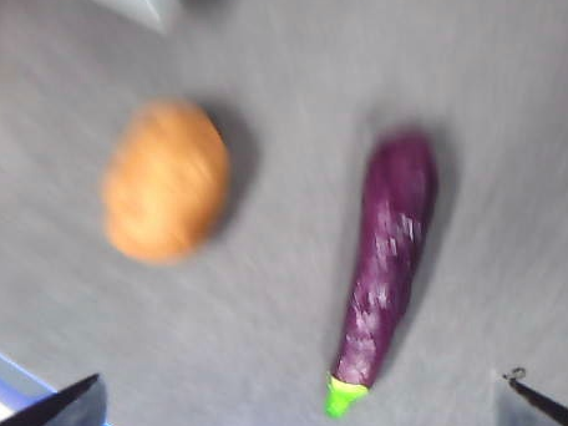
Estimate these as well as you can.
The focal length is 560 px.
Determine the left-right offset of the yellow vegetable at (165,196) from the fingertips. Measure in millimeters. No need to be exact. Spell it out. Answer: Seventy-six millimetres left.
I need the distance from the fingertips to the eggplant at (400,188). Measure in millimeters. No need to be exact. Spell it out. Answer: One hundred eighty-six millimetres.
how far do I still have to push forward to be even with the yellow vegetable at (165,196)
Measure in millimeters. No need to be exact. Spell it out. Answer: One hundred eighty-six millimetres.
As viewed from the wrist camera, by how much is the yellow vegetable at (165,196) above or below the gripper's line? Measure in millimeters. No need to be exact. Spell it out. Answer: Five millimetres up.
